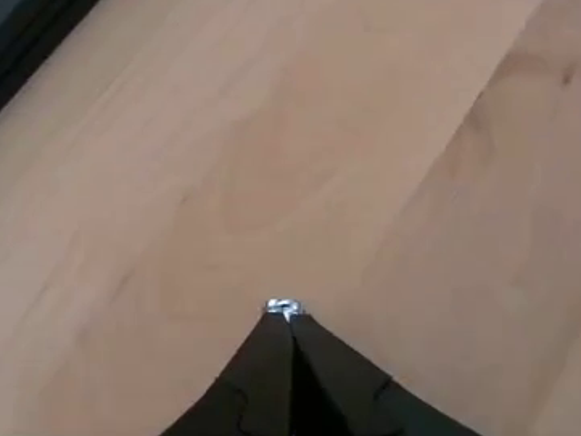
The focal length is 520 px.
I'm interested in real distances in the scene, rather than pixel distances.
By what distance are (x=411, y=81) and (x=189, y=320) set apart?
0.279ft

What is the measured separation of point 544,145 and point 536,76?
20 mm

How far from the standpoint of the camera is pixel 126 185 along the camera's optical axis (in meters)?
0.136

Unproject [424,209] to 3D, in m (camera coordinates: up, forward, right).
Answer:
(0.002, 0.129, 0.032)

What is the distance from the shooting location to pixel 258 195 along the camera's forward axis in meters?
0.133

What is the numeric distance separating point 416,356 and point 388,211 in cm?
3.5

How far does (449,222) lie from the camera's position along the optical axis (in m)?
0.128

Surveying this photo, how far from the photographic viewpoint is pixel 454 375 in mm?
115

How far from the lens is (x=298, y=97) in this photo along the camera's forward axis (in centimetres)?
14.3

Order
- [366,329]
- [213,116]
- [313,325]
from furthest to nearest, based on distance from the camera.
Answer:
[213,116], [366,329], [313,325]

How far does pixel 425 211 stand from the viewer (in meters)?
0.129

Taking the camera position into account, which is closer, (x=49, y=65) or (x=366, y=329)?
(x=366, y=329)

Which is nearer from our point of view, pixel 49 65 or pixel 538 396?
pixel 538 396

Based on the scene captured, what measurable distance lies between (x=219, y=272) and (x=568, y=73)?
103mm

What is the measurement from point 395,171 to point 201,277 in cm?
5.5

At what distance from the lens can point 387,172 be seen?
13.3 centimetres

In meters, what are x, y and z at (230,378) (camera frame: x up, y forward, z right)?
(-0.023, 0.073, -0.009)

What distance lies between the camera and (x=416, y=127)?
138 mm

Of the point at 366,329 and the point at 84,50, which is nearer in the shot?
the point at 366,329

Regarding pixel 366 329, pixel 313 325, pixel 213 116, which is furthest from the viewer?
pixel 213 116

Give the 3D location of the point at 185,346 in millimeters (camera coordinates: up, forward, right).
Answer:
(-30, 120, -25)

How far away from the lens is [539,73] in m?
0.142

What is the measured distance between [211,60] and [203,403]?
0.109 meters
